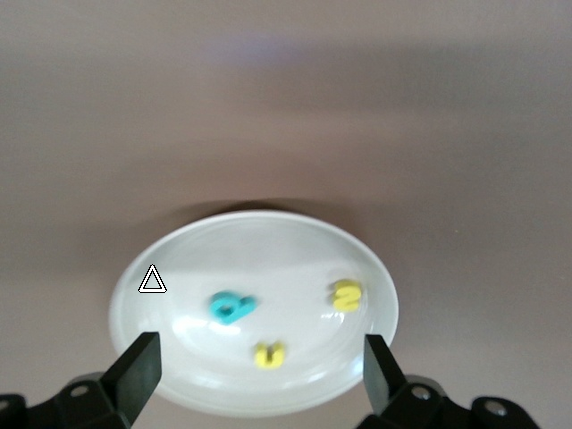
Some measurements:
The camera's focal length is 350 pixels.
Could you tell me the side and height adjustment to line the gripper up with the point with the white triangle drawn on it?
3.2 in left and 0.4 in up
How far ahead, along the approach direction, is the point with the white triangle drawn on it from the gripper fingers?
around 2.8 in
